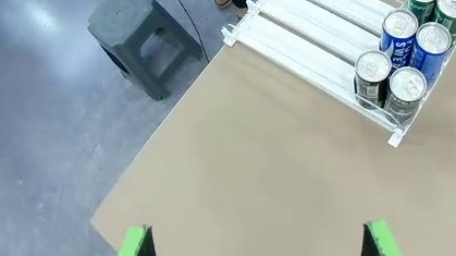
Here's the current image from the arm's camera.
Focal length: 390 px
**Question:** Determine the physical width of the grey stool at pixel (x=131, y=17).
**Answer:** 11.6 inches

**Question:** What's the depth to the dark can at pixel (x=399, y=28)?
**Answer:** 21.0 inches

**Question:** How do the blue can at pixel (x=433, y=39) and the grey stool at pixel (x=131, y=17) compare, which is closer to the camera?
**Answer:** the blue can

